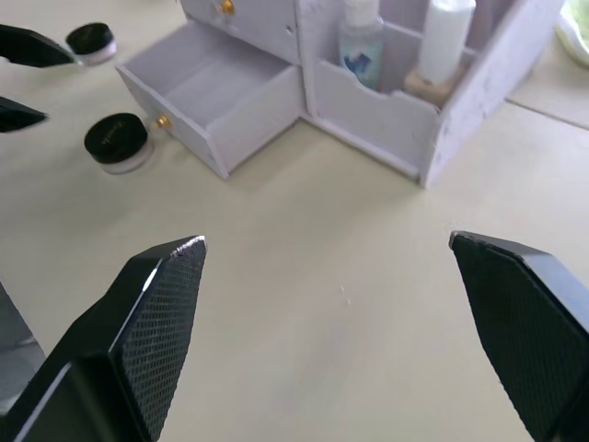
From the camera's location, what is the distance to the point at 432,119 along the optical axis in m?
0.228

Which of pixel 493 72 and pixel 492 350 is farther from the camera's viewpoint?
pixel 493 72

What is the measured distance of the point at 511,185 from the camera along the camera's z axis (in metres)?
0.264

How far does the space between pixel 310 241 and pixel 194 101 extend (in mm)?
194

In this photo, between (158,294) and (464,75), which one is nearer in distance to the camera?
(158,294)

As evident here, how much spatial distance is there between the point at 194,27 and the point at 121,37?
20.5 centimetres

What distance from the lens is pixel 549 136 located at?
0.285m

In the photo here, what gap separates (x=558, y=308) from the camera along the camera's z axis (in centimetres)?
6.1

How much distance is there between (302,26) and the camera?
246 millimetres

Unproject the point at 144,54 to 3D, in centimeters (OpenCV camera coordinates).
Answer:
(-13.9, -15.0, 32.9)

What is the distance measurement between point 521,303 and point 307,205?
21.1 cm

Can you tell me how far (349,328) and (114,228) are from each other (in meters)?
0.197

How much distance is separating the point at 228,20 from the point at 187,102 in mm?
94

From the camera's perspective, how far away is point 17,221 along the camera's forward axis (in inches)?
11.81

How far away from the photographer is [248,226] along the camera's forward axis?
10.68 inches

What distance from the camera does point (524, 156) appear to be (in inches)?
10.93

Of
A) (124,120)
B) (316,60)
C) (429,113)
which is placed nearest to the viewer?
(429,113)

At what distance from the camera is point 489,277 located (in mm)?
82

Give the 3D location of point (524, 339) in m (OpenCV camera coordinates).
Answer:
(0.045, 0.024, 0.070)

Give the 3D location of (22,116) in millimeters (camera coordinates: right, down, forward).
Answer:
(-185, -68, 240)

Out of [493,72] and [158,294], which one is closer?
[158,294]

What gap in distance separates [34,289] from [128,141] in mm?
136

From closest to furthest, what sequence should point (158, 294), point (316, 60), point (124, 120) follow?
point (158, 294) < point (316, 60) < point (124, 120)
